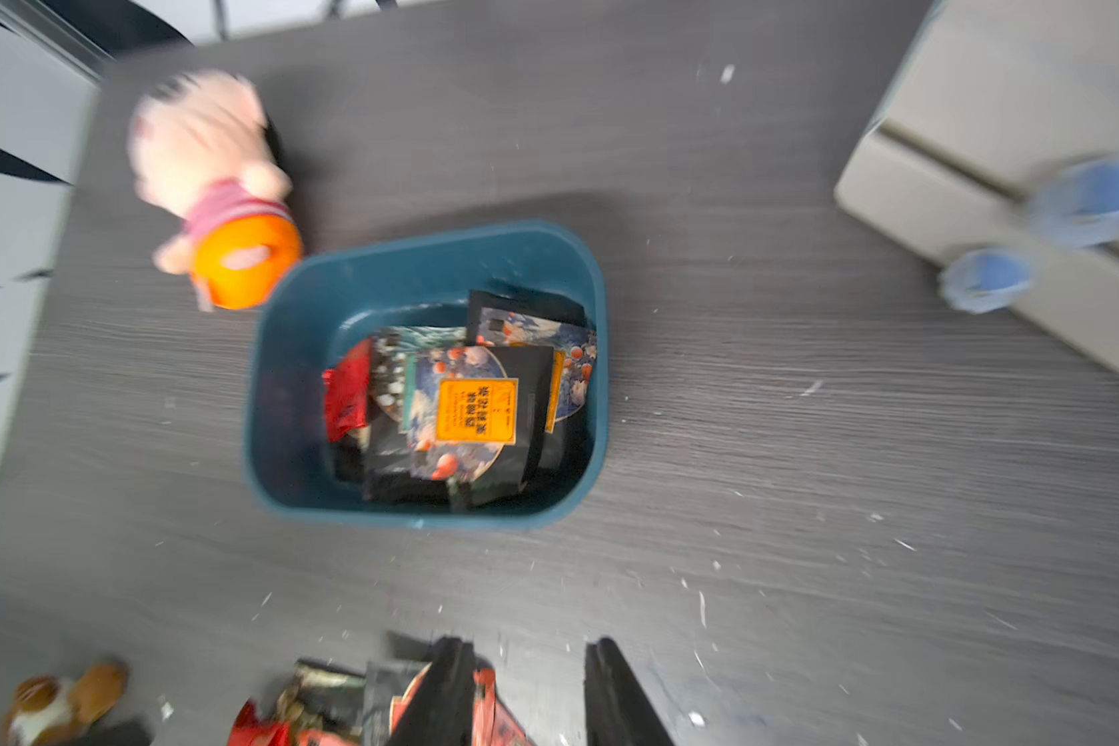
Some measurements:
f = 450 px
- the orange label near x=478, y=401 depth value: 273 millimetres.
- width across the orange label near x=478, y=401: 50 millimetres.
